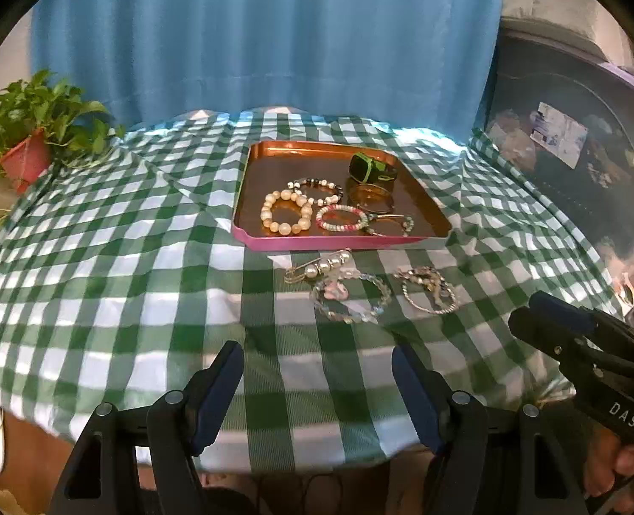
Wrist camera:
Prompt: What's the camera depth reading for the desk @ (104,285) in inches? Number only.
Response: 7.6

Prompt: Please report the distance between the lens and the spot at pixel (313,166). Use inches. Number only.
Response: 15.4

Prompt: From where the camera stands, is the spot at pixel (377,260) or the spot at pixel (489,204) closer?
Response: spot at pixel (377,260)

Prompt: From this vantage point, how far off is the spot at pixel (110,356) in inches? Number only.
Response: 5.8

